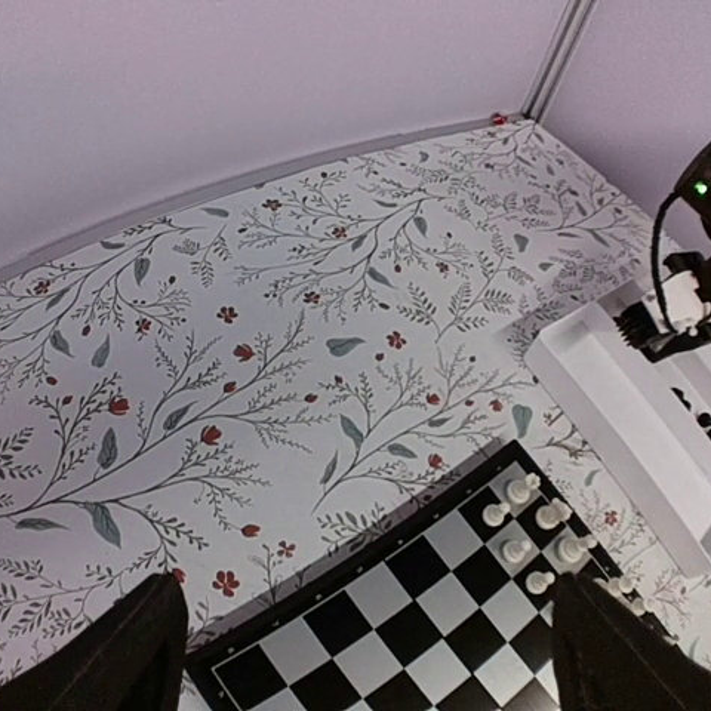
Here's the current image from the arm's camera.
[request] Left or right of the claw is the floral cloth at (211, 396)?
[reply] left
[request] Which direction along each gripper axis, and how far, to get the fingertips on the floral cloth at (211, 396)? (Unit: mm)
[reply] left 116, down 100, forward 248
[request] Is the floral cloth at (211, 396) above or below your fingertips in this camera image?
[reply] above
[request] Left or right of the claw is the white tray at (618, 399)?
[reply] right
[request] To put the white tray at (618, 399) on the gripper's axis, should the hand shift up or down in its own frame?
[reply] down
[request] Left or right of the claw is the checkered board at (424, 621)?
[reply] right
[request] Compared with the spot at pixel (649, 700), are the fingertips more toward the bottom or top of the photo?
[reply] top
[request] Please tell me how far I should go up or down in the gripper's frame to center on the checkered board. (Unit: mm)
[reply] down 189
